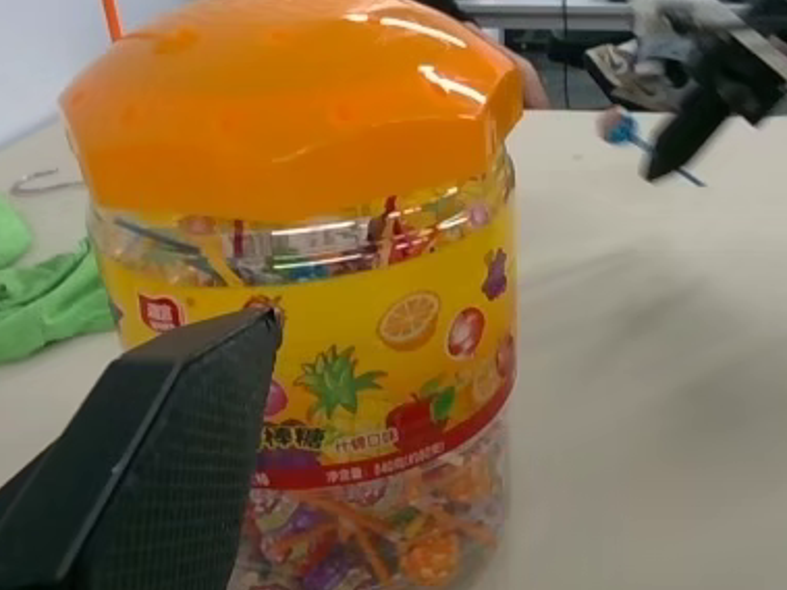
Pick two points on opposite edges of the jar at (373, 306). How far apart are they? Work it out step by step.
Actual size ≈ 12.4 cm
Opposite edges: (108, 300), (517, 310)
Size in the image = √((517 - 108)² + (310 - 300)²) = 409 px
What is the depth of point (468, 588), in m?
0.305
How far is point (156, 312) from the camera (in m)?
0.229
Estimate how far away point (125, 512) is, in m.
0.062
